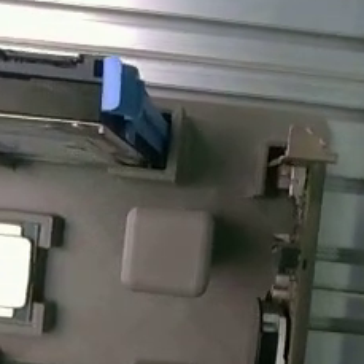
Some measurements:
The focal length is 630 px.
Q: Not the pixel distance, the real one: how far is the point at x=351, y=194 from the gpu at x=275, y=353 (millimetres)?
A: Approximately 120 mm.
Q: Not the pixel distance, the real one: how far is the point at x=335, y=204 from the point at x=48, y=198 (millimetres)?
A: Approximately 160 mm.
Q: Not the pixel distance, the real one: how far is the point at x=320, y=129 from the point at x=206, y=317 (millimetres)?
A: Approximately 123 mm.
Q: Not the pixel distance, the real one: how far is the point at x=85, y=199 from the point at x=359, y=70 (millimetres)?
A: Approximately 169 mm.
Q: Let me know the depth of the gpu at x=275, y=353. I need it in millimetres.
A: Estimated at 265 mm.
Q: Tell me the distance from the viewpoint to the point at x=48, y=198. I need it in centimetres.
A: About 35 cm.
